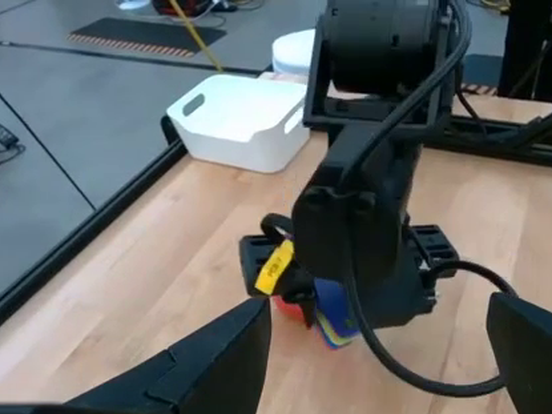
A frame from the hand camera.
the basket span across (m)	0.22
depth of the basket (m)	0.73
